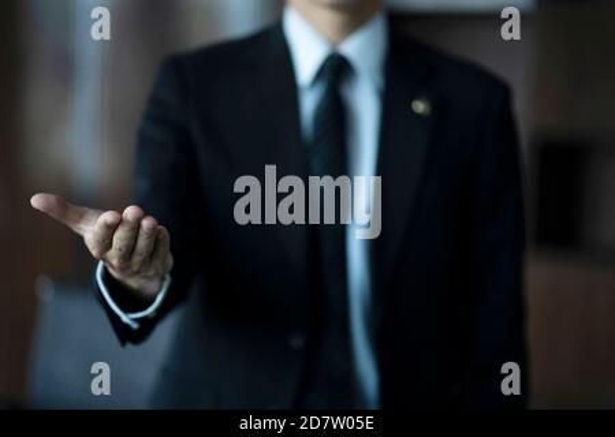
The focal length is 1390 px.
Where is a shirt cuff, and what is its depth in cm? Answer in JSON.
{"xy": [130, 316], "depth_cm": 154.7}
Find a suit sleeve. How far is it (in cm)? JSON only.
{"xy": [496, 264], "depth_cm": 180.9}
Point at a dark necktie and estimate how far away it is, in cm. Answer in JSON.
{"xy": [330, 253], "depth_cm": 167.7}
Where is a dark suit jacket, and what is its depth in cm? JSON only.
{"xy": [275, 266], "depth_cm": 169.7}
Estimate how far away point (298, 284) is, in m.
1.69
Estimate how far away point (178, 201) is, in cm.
167.0
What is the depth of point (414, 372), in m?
1.77
